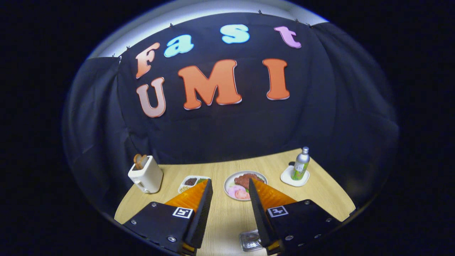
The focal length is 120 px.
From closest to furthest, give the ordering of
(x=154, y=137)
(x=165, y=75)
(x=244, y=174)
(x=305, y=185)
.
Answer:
1. (x=305, y=185)
2. (x=244, y=174)
3. (x=165, y=75)
4. (x=154, y=137)

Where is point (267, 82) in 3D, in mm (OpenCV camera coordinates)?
(211, -328, 588)

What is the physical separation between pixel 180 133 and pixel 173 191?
45.0cm

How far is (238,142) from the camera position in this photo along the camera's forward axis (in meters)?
0.77

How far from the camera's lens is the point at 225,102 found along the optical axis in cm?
65.4

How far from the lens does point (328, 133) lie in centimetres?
68.1

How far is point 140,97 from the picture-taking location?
25.43 inches

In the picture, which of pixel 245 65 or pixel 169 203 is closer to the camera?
pixel 169 203

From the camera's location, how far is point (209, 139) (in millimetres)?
768

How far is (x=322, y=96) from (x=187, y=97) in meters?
0.90

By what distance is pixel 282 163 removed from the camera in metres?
0.59

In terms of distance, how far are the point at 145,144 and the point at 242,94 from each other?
3.033 feet

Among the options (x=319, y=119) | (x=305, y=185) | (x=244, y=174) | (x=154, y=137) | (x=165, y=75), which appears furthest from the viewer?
(x=154, y=137)

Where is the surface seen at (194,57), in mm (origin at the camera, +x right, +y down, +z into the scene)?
(-214, -510, 531)

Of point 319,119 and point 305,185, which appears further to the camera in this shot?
point 319,119

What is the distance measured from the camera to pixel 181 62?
541mm

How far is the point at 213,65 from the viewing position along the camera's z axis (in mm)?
553

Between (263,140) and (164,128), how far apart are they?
712mm

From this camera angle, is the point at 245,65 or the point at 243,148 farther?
the point at 243,148

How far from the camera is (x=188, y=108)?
2.231 ft

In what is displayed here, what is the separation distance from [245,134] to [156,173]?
1.989ft

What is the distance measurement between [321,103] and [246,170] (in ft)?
2.33

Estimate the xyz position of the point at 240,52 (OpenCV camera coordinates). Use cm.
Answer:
(5.8, -52.7, 51.0)
